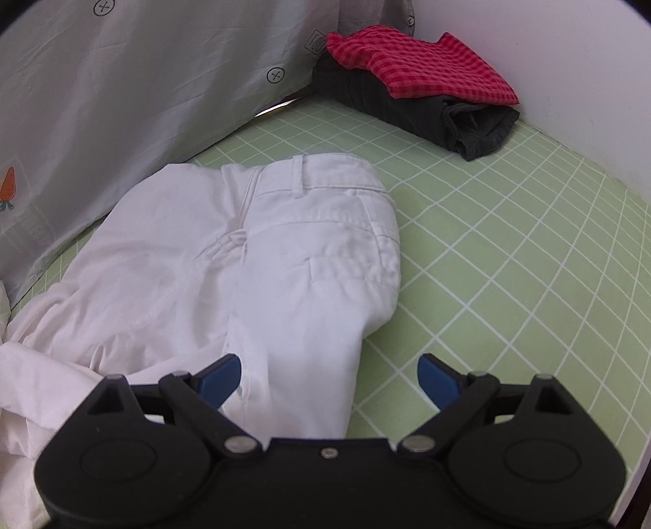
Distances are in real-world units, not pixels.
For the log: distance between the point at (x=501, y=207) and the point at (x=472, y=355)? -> 6.9 in
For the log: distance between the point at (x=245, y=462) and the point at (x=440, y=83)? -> 15.2 in
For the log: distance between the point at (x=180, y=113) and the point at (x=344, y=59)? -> 9.3 in
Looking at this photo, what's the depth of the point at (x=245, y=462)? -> 2.0 in
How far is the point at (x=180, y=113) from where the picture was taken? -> 13.3 in
